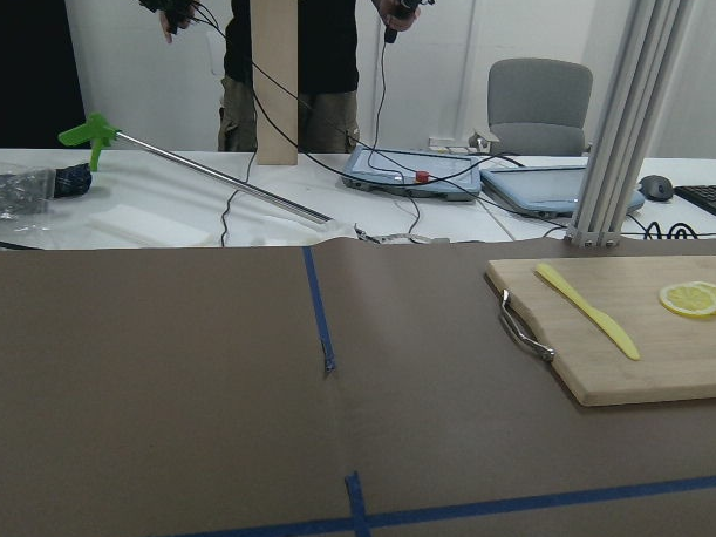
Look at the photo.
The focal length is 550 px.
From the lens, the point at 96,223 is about 936mm away.
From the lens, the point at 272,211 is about 1021mm away.
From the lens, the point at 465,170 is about 1220mm away.
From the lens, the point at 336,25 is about 1472mm away.
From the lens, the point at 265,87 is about 1169mm away.
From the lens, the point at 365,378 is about 488mm away.
